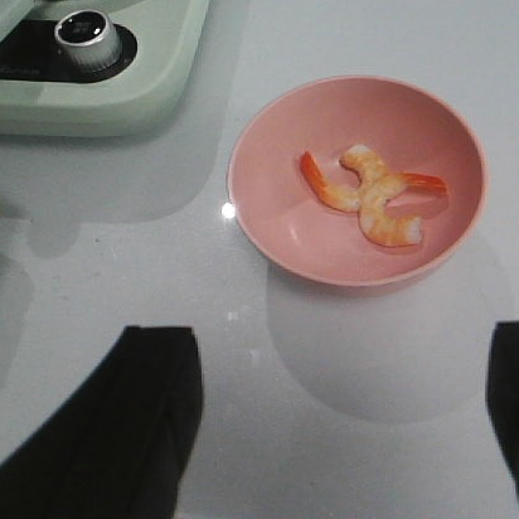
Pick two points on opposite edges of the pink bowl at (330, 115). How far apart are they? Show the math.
Real span ≈ 13.1 cm
Edges: (228, 181), (485, 181)
Span in pixels = 485 − 228 = 257 px
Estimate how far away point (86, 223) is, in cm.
38.0
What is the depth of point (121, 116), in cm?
36.3
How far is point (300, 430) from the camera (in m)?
0.31
